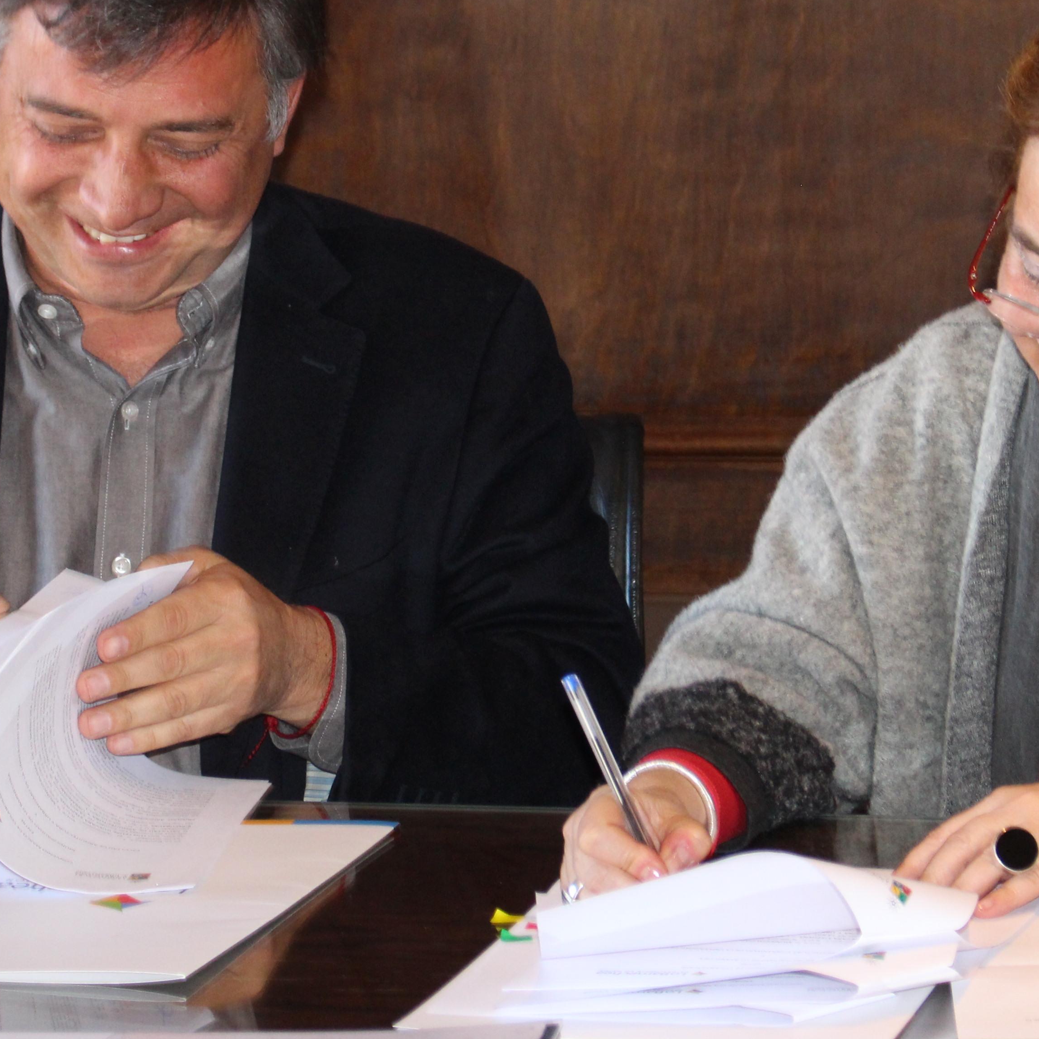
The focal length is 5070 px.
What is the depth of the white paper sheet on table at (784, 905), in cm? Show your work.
Edge pixels: (539, 910), (977, 897)
Real size ≈ 20.9 cm
Size in pixels = √((977 − 539)² + (910 − 897)²) = 438 px
Depth = focal length × real size ÷ size in pixels = 5070 × 20.9 ÷ 438 = 241.9 cm
